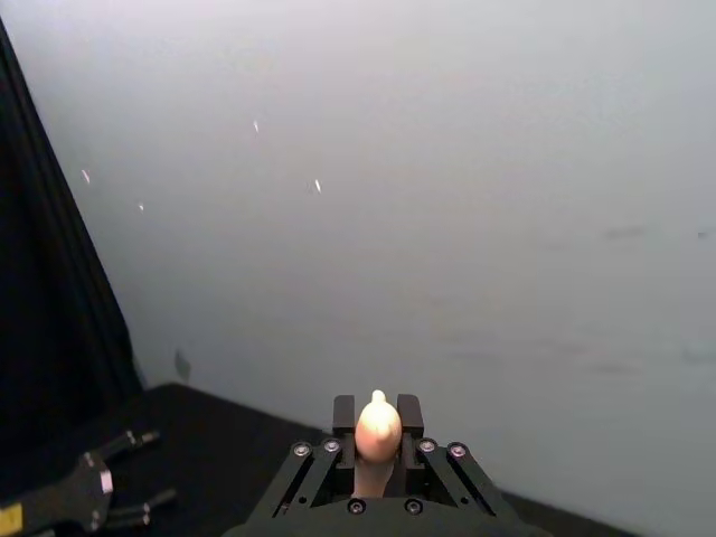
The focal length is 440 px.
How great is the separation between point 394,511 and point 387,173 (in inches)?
15.35

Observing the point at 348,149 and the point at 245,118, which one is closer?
the point at 348,149

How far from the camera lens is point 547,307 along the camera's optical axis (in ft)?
1.299

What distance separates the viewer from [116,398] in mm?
1005

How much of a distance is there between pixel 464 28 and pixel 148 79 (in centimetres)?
50.3

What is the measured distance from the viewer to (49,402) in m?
0.954

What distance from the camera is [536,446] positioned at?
450 millimetres

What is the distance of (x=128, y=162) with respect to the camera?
769mm

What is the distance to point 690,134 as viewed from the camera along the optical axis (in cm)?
29.5

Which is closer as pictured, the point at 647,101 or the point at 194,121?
the point at 647,101

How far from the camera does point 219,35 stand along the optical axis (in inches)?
21.21

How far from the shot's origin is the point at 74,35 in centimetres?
74.5

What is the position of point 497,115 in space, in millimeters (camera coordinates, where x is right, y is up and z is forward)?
(120, 129, 370)

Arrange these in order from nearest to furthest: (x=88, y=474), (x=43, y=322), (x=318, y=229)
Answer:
(x=88, y=474)
(x=318, y=229)
(x=43, y=322)

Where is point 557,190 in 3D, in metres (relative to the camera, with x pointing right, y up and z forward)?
(0.166, 0.064, 0.359)

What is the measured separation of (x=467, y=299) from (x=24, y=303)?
0.940m

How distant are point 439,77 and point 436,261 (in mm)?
174

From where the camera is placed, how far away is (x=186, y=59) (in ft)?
1.938

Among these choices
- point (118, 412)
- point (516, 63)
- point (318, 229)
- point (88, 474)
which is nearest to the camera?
point (516, 63)

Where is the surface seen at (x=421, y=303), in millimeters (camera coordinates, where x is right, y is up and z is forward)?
(72, -38, 482)

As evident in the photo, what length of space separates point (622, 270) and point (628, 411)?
130 mm

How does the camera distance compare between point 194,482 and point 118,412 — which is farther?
point 118,412

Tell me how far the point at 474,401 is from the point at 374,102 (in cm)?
33.2
